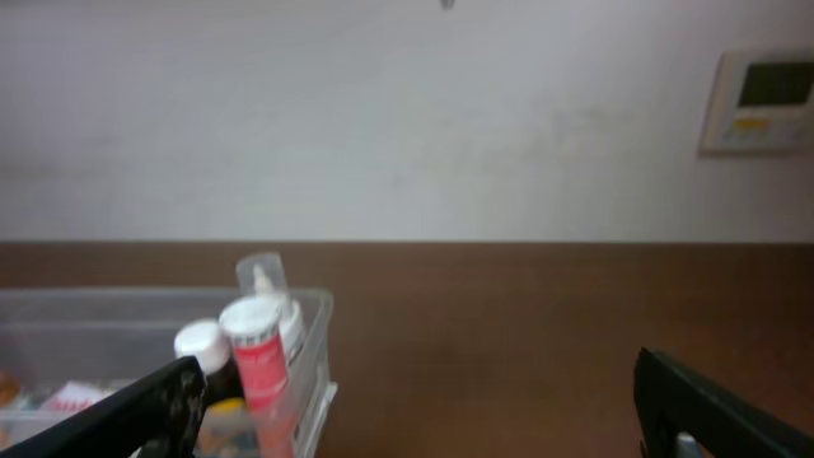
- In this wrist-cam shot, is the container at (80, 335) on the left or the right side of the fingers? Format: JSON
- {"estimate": "left"}
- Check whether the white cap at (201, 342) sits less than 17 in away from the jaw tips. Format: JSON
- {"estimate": true}
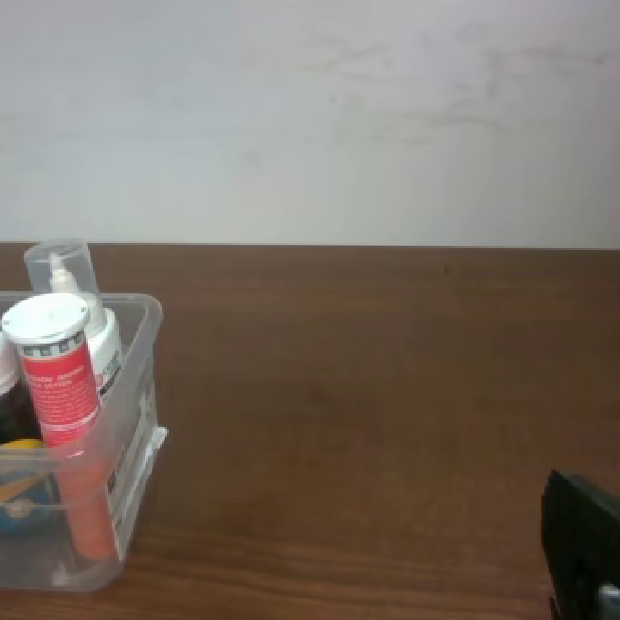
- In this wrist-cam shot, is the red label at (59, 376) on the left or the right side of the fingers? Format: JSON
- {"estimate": "left"}
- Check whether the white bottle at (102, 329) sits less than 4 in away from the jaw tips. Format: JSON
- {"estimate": false}
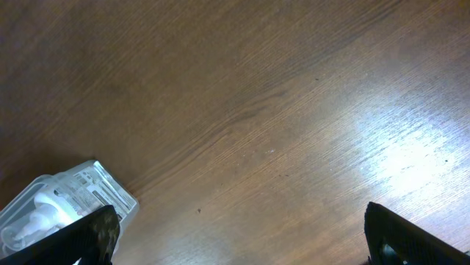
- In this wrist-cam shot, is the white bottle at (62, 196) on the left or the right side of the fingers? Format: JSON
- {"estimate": "left"}
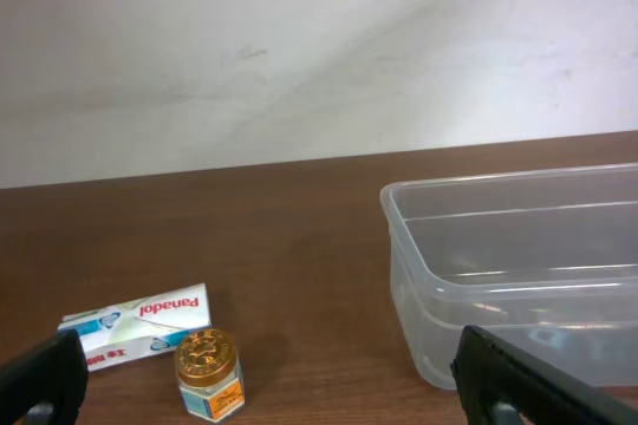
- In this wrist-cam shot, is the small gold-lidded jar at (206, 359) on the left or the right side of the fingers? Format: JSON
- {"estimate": "left"}
